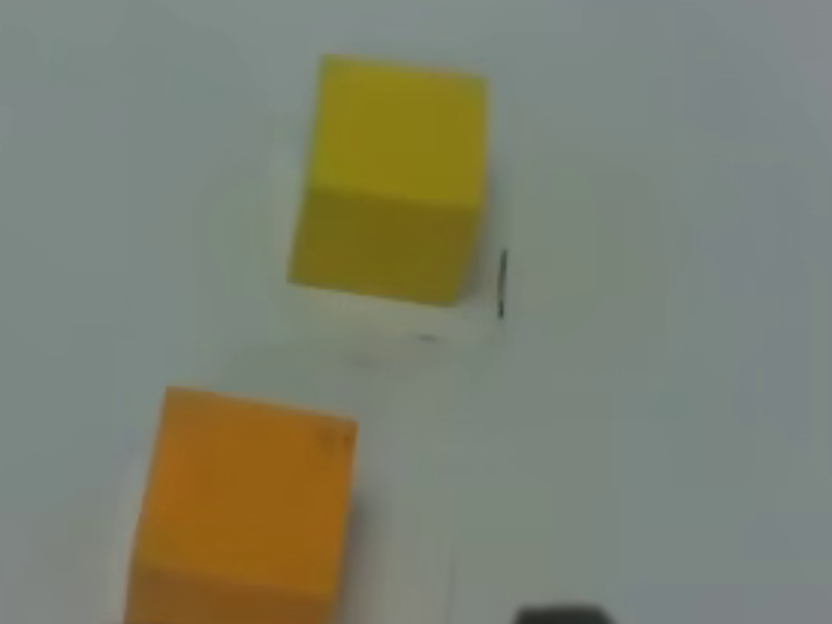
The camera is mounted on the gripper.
Operator: Compared to 8 cm, is the yellow cube seen at x=390, y=176 wider?
Robot: no
Operator: If you stretched a string from the orange cube seen at x=248, y=529 straight to the yellow cube seen at x=390, y=176, how long would it be in cm?
Robot: 9.6 cm
